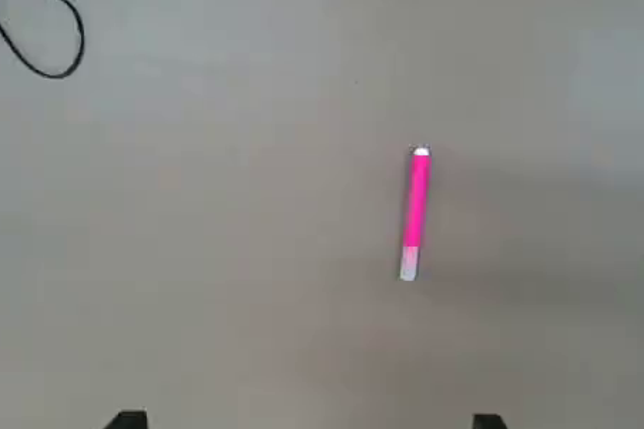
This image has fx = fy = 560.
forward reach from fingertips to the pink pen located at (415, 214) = 39.7 cm
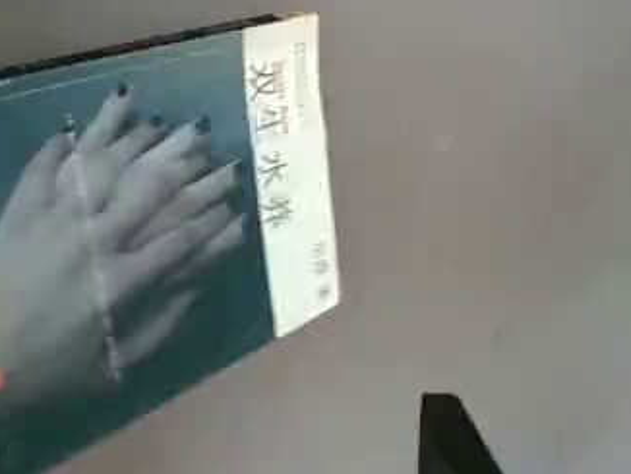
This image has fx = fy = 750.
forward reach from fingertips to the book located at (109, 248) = 16.4 cm
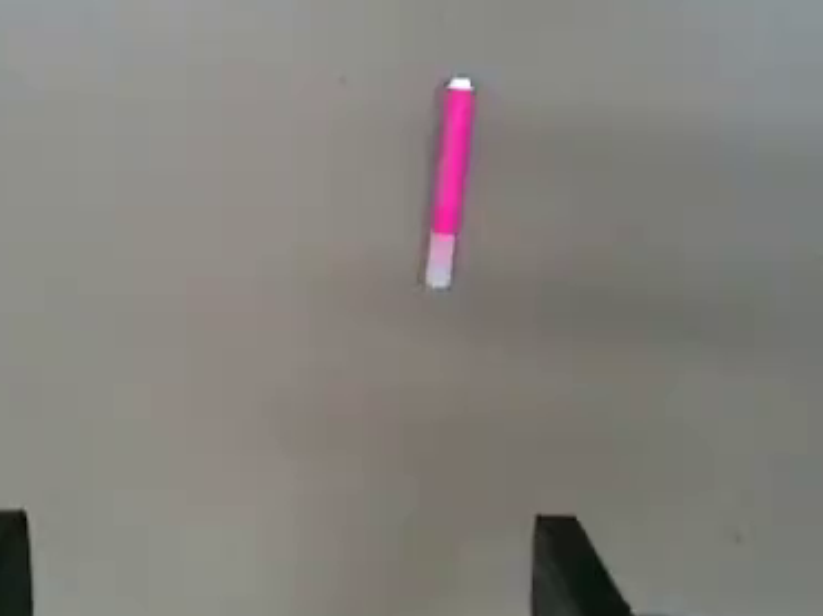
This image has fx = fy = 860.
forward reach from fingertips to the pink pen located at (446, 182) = 39.0 cm
